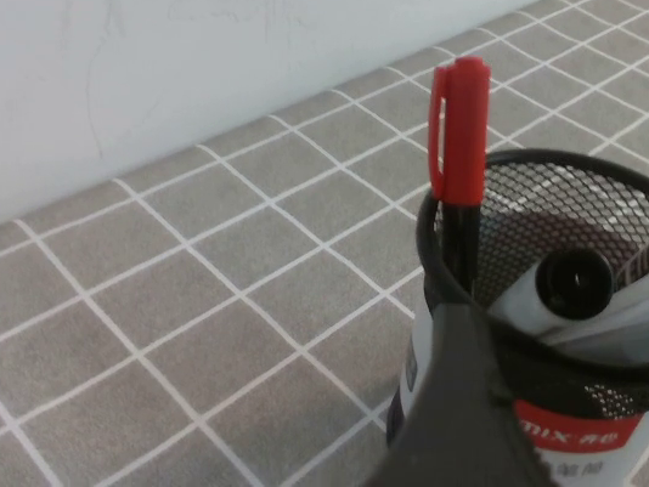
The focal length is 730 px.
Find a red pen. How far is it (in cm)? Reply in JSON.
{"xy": [461, 85], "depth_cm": 20.3}
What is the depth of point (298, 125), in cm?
41.7
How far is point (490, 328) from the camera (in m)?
0.183
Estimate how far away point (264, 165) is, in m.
0.386
